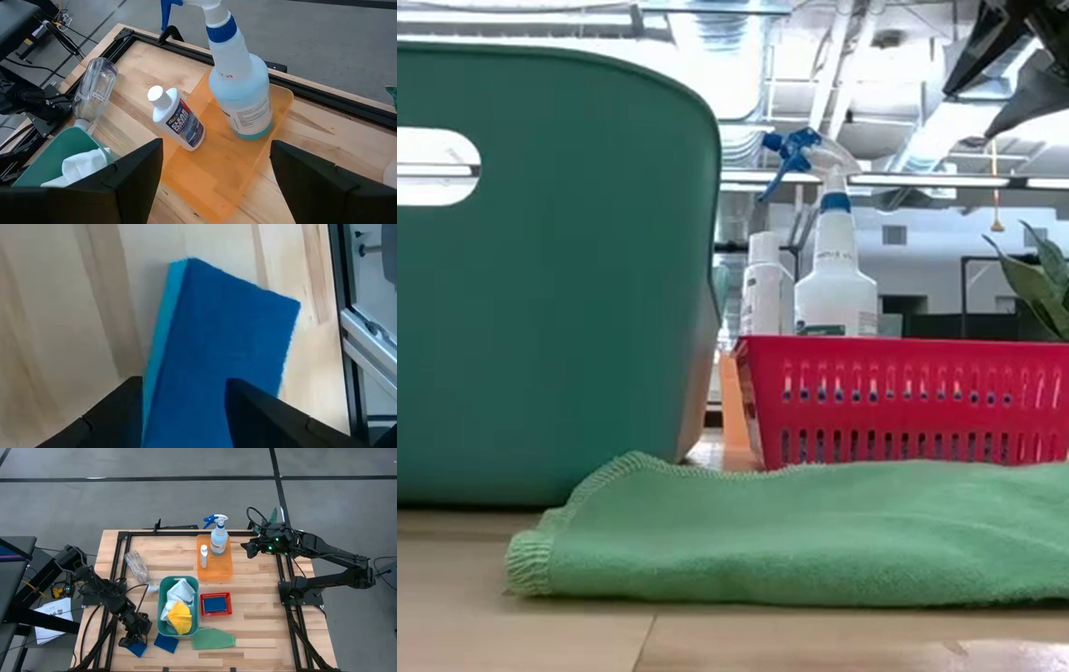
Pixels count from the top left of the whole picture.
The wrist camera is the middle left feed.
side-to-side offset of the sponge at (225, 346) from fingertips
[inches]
0.6 inches right to line up with the sponge at (225, 346).
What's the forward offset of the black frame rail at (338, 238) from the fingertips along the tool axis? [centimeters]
Roughly 9.3 centimeters ahead of the tips.
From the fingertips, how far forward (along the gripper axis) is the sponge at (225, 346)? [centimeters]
1.8 centimeters along the approach axis.
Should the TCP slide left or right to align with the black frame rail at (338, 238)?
Right for the black frame rail at (338, 238).
